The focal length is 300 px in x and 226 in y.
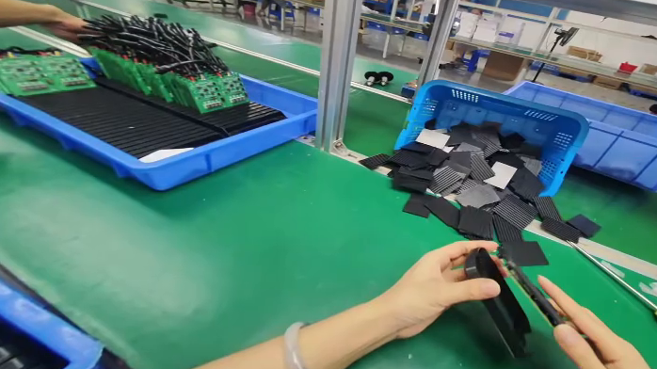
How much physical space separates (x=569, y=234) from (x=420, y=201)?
270 mm

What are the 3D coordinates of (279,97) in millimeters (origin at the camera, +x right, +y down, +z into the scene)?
(-121, -278, 761)

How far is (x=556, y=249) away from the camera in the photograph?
17.14 inches

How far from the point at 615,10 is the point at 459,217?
66.7 centimetres

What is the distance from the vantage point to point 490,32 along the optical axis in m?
2.90

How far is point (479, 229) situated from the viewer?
0.47 metres

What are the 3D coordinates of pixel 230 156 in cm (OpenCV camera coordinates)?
(-15.6, -6.8, 58.7)

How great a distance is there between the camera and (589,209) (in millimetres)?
525

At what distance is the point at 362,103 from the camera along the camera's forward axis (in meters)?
1.00

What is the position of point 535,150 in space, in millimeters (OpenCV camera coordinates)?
(442, -81, 562)

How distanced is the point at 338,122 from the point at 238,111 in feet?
0.88

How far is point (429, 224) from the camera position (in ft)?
1.60

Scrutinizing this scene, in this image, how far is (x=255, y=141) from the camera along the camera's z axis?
607 mm

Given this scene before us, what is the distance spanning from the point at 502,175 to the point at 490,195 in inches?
2.72

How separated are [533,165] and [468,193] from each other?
197 mm

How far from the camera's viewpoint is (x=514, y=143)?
1.938 ft

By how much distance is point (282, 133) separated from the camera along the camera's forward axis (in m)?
0.65
